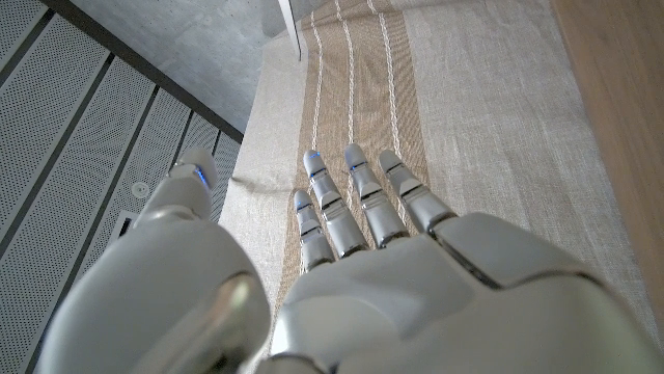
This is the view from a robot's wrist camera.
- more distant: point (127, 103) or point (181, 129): point (181, 129)
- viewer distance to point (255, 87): 128 centimetres
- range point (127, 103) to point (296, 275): 123 centimetres
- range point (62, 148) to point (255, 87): 84 centimetres
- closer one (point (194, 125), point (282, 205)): point (282, 205)
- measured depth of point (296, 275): 50 centimetres
